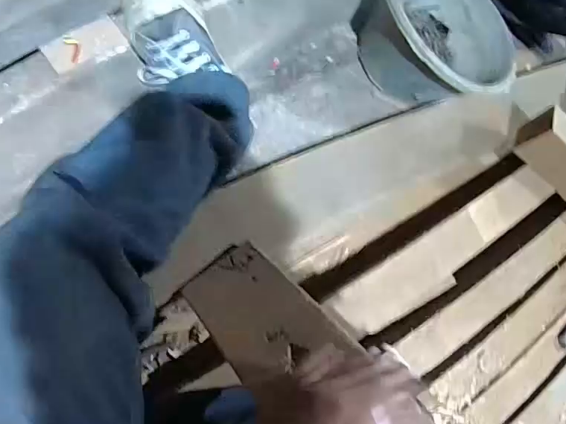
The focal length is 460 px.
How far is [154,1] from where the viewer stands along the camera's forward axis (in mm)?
507

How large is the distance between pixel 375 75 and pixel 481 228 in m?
0.338

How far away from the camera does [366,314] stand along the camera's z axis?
2.118 feet

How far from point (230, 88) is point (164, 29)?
0.114 m

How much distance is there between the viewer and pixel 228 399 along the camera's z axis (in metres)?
0.499

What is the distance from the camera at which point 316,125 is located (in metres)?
0.814

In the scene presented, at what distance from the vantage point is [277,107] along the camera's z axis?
2.669ft

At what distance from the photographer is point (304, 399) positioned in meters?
0.346

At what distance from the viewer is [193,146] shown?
0.507 m

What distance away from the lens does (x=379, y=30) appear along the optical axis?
0.784m

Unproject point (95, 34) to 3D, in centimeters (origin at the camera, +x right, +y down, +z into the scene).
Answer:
(-28.9, -31.2, 68.1)

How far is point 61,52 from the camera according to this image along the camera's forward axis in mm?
673

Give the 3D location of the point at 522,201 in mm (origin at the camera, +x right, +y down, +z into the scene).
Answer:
(453, -42, 779)

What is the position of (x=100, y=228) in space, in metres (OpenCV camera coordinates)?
(-0.137, 0.010, 0.328)
